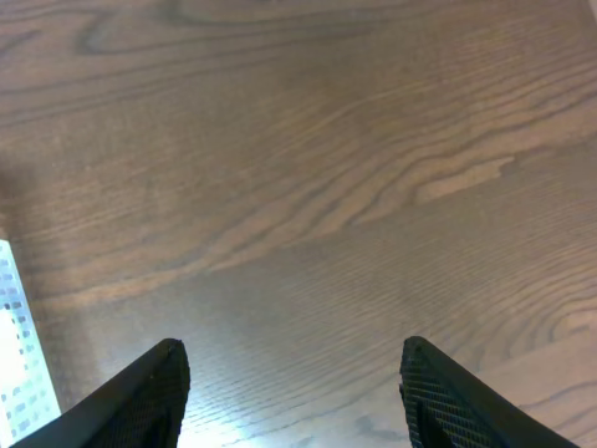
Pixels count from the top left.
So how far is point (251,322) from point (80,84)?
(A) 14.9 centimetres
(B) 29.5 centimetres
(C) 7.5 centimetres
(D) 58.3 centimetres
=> (B)
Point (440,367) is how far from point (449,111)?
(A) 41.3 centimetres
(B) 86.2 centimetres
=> (A)
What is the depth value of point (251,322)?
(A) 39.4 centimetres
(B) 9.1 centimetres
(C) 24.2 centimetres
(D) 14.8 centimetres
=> (A)
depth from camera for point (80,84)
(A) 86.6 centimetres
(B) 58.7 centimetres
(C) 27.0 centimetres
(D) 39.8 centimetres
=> (D)
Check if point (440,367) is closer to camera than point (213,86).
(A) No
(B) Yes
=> (B)
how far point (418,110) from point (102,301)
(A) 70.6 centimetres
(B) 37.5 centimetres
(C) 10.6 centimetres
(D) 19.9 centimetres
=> (B)
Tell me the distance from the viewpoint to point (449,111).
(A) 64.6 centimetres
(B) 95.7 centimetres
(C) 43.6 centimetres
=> (C)
